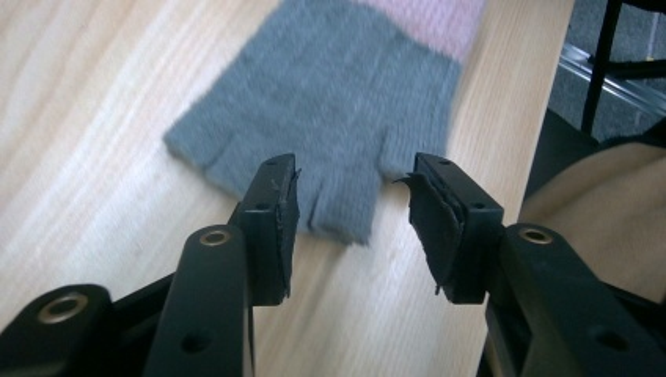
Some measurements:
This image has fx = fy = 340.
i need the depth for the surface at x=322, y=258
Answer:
15 cm from the camera.
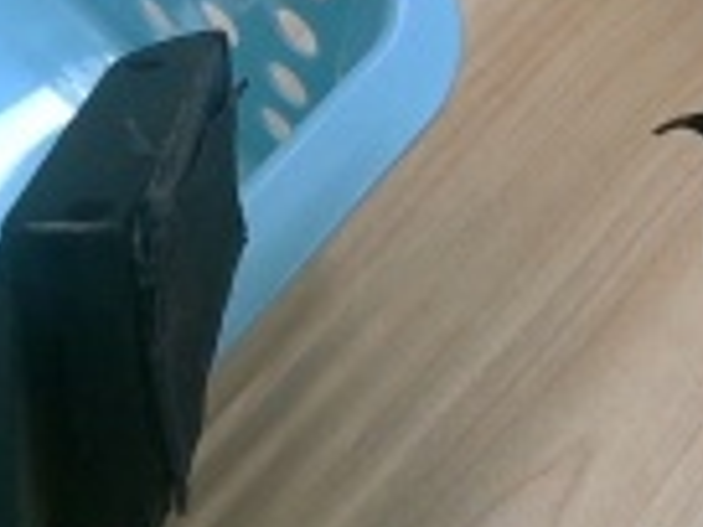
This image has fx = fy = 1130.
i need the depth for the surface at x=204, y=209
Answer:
9 cm from the camera.
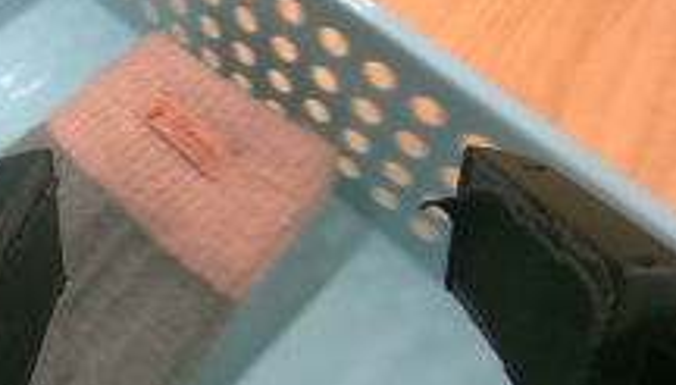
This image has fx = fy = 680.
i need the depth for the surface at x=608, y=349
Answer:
8 cm from the camera.
